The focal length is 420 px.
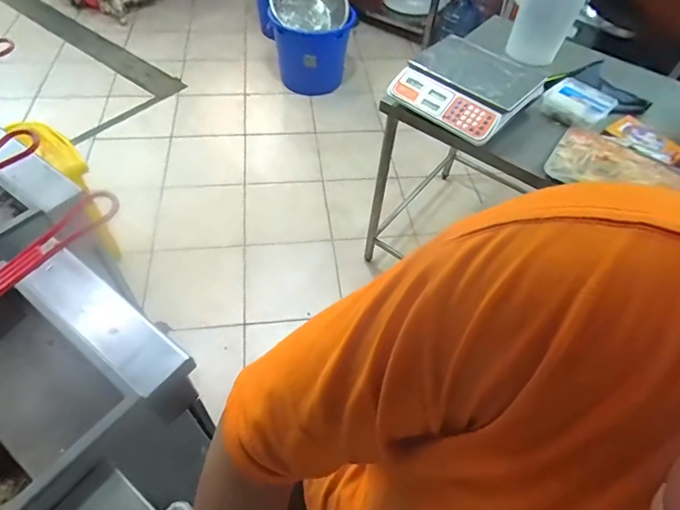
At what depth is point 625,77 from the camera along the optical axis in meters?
1.393

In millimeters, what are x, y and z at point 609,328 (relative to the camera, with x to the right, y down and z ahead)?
(101, 28, 160)

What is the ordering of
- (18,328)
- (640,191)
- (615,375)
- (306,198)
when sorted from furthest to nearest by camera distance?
(306,198) > (18,328) > (640,191) > (615,375)

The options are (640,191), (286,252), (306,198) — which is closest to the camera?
(640,191)

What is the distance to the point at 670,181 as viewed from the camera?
109.3cm

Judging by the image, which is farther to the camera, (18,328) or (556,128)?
(556,128)

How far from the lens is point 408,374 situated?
216 mm

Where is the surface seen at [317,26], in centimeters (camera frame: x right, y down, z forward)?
(-13.0, -132.4, 245.9)

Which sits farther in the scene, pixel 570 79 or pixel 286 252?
pixel 286 252

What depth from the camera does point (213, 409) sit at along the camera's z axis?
1501 mm

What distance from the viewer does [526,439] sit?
0.184 m

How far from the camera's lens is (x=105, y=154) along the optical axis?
2.188 meters

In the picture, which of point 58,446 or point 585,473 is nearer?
point 585,473

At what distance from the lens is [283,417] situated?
29.1cm

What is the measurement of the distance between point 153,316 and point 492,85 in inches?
55.89

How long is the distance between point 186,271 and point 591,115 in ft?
5.036

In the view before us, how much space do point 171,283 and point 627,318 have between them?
174.3cm

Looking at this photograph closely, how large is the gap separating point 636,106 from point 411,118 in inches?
28.45

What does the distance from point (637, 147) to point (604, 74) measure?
310 mm

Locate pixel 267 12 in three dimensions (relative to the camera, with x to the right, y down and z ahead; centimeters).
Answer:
(-42.1, -140.8, 246.3)

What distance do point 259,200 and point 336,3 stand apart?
1.198 m

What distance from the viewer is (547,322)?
0.547ft

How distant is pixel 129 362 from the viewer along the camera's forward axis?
67.5 centimetres
